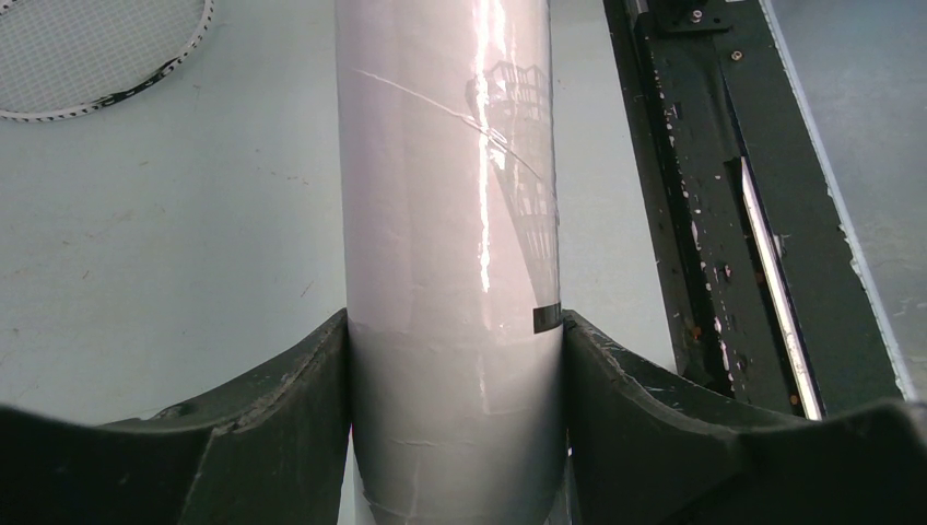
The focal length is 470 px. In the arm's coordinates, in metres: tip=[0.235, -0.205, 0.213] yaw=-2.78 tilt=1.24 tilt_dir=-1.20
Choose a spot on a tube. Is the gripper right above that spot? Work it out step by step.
Tube: pixel (455, 327)
Going straight down, the gripper lands at: (461, 320)
Gap right in the picture ≈ 0.001 m
Gap up in the picture ≈ -0.012 m
Picture right, in the arm's axes = (cos(yaw), sin(yaw)) = (cos(-2.78), sin(-2.78)) = (-0.935, -0.354)
Picture up, in the arm's axes = (-sin(yaw), cos(yaw)) = (0.354, -0.935)
Move = gap right · picture right + gap up · picture up = 0.001 · (-0.935, -0.354) + (-0.012) · (0.354, -0.935) = (-0.005, 0.011) m
New position = tip + move = (0.235, -0.205) + (-0.005, 0.011) = (0.230, -0.194) m
Distance to move = √((-0.005)² + 0.011²) = 0.012 m
Lined up (within 0.02 m)? 0.012 < 0.02, so yes
